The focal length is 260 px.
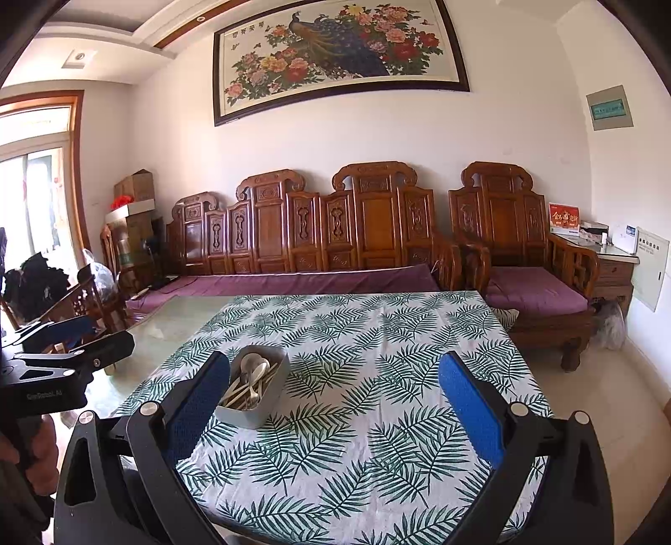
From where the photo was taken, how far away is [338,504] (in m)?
0.26

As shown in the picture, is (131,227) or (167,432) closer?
(167,432)

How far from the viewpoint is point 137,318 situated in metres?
1.42

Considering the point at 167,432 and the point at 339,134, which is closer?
the point at 167,432

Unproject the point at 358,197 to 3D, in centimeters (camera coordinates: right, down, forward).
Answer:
(14.8, -51.4, 148.8)

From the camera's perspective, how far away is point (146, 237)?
1737 mm

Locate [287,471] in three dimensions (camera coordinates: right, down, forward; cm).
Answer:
(-7.2, 29.6, 32.3)

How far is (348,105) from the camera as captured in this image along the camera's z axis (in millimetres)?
1344

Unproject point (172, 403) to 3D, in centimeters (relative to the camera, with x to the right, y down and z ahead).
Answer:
(-6.0, 4.4, 7.4)

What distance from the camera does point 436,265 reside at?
1302mm

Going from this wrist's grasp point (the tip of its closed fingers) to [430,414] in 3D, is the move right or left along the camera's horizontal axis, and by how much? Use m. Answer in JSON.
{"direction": "right", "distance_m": 0.173}

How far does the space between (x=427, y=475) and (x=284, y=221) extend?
1.56m

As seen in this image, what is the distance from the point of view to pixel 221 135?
5.117ft

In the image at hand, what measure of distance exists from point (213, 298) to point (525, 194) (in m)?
1.84

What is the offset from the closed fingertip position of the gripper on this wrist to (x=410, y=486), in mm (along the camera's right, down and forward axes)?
(109, 258, 147)

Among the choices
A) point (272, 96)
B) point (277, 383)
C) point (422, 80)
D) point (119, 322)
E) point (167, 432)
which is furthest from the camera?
point (119, 322)

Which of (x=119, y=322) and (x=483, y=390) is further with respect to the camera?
(x=119, y=322)

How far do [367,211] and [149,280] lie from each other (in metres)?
1.71

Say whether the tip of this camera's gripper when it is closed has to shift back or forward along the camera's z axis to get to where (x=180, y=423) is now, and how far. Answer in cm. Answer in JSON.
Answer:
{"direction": "back", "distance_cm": 5.9}

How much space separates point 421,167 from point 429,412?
1404mm

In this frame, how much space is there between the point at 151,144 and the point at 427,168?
92.00 inches

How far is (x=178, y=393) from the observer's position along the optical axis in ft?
0.26

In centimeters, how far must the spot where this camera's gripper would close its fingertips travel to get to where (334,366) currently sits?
47.0

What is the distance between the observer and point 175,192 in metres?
1.79

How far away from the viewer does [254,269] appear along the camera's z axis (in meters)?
1.71

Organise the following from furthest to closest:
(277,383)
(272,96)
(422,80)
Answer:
(272,96), (422,80), (277,383)

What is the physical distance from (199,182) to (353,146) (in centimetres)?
120.6
